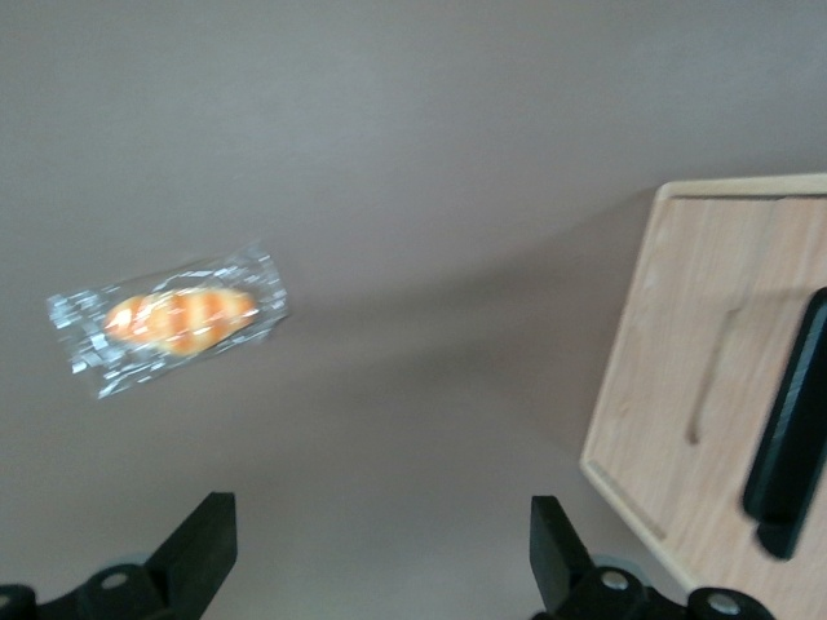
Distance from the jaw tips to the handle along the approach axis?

0.146 m

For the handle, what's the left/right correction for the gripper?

0.252 m right

